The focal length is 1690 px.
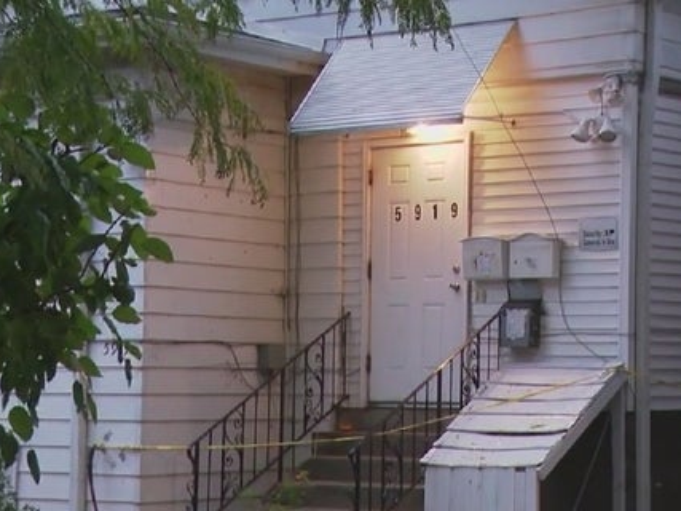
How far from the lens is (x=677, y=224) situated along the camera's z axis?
41.6 ft

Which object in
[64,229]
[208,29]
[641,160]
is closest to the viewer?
[64,229]

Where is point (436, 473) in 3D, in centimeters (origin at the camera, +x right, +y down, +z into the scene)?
(63, 143, 1109)

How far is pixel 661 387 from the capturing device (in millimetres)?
12497

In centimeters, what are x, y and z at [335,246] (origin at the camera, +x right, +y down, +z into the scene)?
(-4, -7, 1355)

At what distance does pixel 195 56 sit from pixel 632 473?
5460 mm

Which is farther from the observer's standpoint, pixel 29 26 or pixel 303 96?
pixel 303 96

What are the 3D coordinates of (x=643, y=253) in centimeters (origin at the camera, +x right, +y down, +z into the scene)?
(216, -2, 1210)

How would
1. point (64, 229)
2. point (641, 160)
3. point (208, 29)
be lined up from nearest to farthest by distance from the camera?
point (64, 229), point (208, 29), point (641, 160)

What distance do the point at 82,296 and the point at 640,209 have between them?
23.3 ft

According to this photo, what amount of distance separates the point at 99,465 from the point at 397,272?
9.02 ft

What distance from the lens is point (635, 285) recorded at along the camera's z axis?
12.1 metres

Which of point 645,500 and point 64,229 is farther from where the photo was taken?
point 645,500

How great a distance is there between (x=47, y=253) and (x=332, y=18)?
28.4ft

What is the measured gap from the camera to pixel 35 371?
5.50 m

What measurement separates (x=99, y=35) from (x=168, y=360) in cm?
441

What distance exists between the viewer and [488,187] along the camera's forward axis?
12.8 m

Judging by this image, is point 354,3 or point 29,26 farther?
point 354,3

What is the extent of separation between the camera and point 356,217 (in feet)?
44.3

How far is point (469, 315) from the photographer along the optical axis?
506 inches

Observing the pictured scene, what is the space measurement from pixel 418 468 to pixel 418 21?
17.2 ft

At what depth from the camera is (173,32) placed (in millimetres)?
9029

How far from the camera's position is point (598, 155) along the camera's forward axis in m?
12.2
